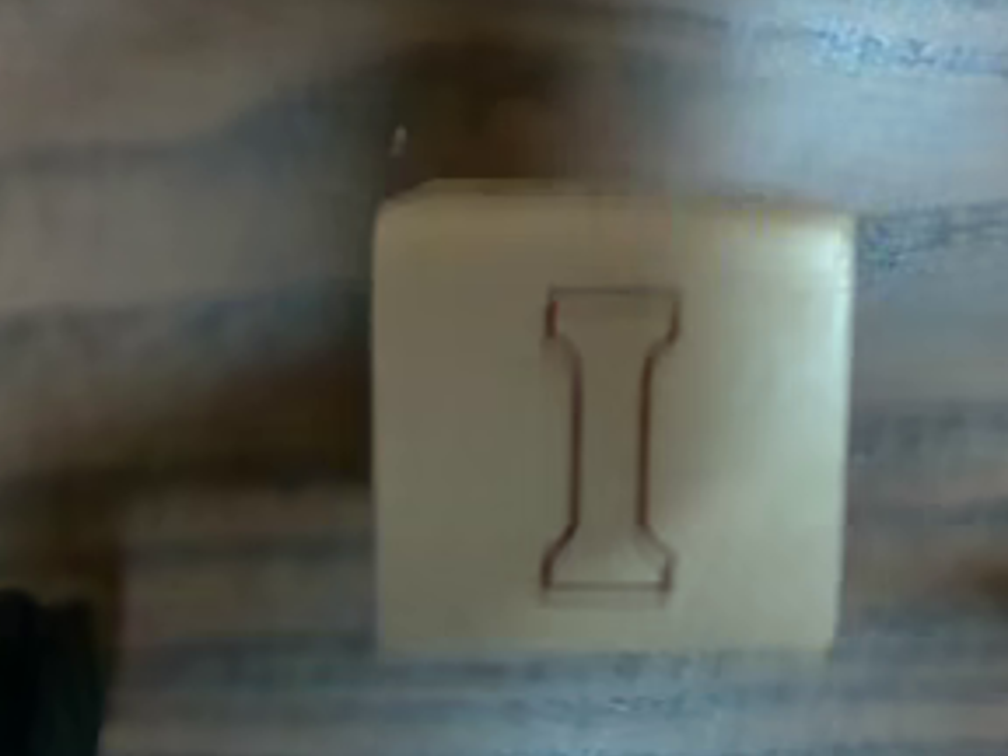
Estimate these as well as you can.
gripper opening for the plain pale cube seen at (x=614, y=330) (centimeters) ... 2.9
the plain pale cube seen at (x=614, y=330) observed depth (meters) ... 0.070
